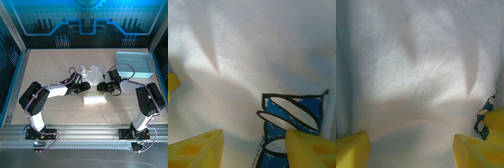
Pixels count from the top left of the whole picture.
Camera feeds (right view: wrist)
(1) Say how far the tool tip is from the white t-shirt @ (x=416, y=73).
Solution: 0.051 m
